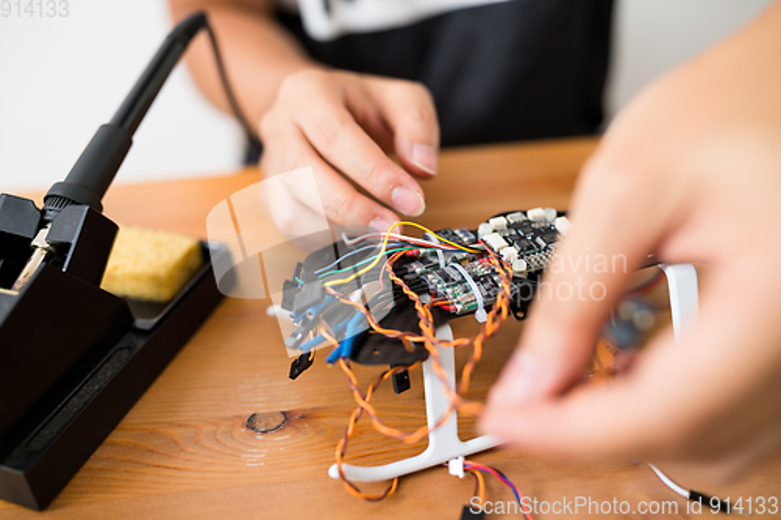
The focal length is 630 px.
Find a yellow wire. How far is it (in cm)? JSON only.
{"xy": [385, 247], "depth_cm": 24.9}
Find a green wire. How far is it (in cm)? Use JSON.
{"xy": [369, 261], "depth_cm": 25.3}
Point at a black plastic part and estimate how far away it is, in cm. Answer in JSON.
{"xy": [121, 128], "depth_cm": 28.6}
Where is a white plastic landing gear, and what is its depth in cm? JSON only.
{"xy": [441, 405], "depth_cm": 22.5}
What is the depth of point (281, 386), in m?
0.268
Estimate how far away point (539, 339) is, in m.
0.174
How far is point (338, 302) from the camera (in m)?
0.236
